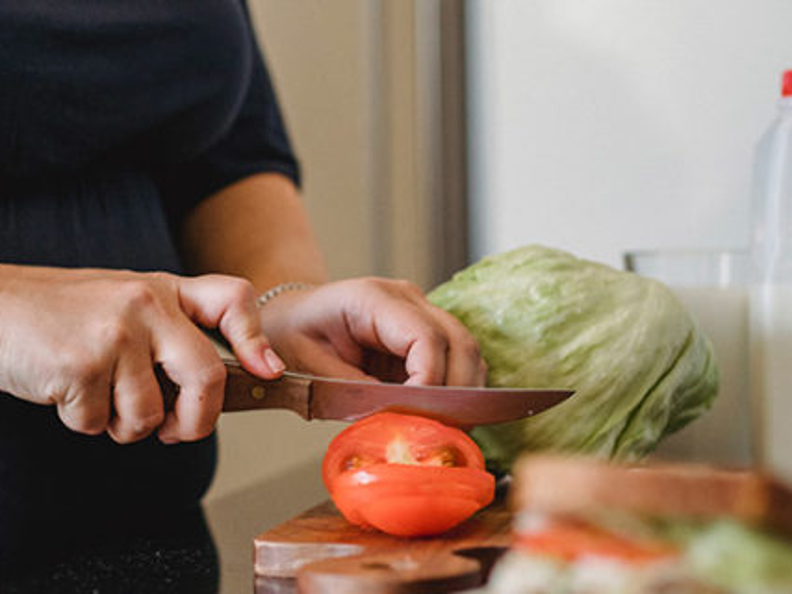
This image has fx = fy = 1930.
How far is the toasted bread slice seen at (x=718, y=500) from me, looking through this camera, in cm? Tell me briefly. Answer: 57.5 cm, roughly.
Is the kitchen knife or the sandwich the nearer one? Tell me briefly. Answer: The sandwich is the nearer one.
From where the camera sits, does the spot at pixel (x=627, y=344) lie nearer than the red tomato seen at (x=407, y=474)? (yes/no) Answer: no
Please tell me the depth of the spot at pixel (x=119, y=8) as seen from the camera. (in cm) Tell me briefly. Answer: That's 101.0 cm.
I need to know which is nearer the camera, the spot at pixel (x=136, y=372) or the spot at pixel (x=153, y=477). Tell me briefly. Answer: The nearer one is the spot at pixel (x=136, y=372).
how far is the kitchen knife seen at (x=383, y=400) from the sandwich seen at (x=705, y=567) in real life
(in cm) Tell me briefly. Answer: I'd say 35.1 cm.
